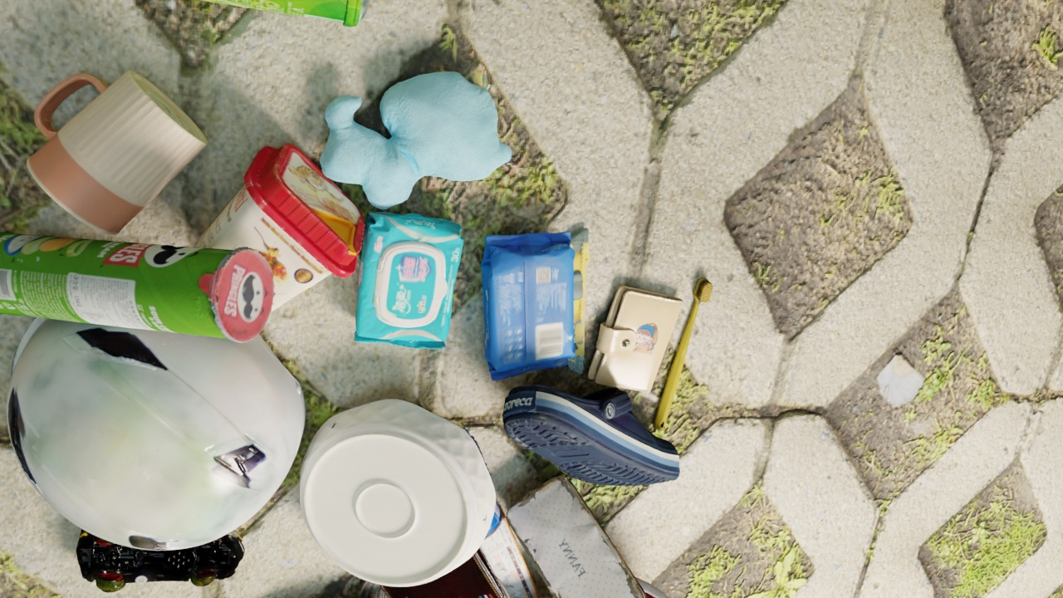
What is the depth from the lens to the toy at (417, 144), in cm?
68.8
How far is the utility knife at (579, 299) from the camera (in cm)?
81.8
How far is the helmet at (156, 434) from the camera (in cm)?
66.6
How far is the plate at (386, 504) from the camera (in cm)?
77.0
